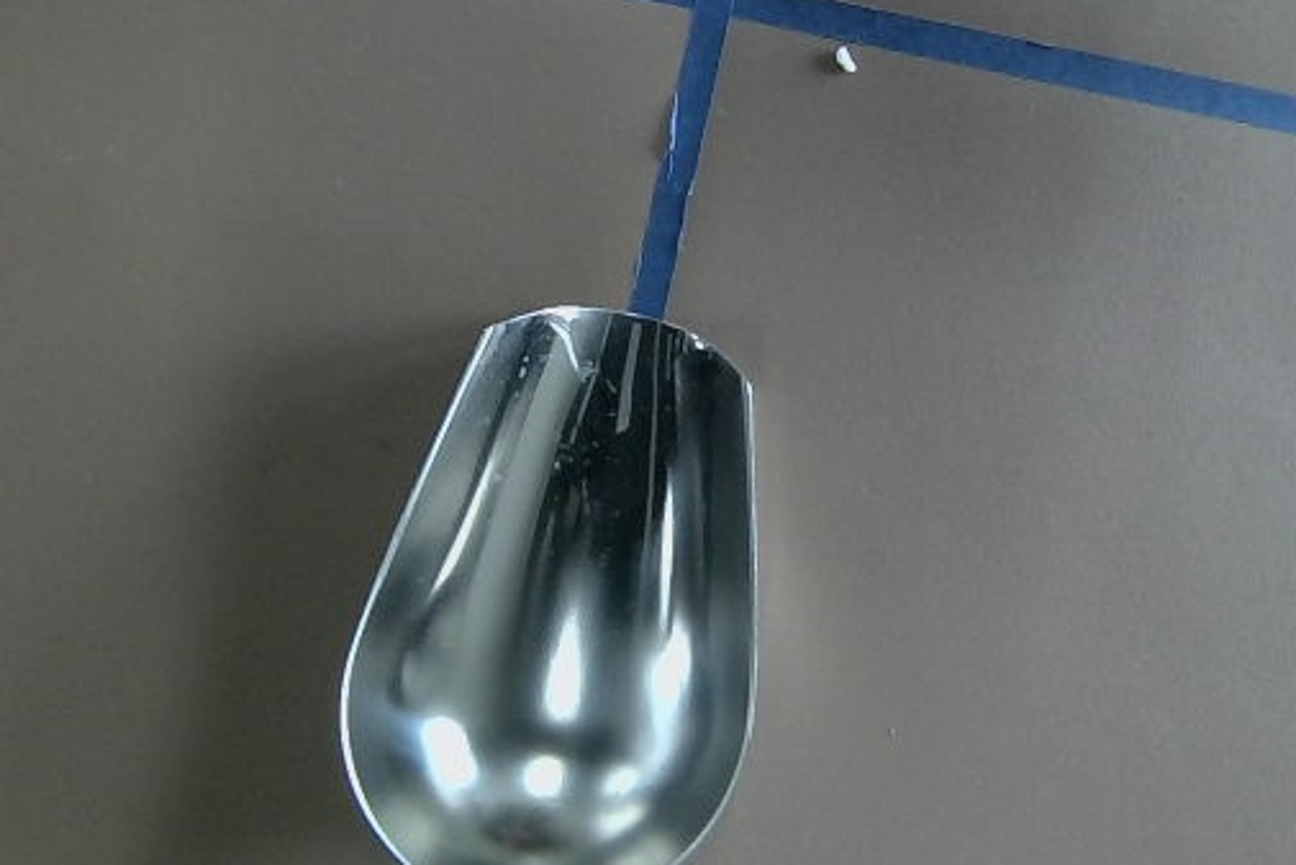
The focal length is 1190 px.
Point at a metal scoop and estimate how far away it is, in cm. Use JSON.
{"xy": [553, 668], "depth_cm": 29.9}
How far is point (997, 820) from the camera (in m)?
0.324
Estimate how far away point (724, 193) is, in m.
0.324
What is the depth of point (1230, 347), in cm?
32.3
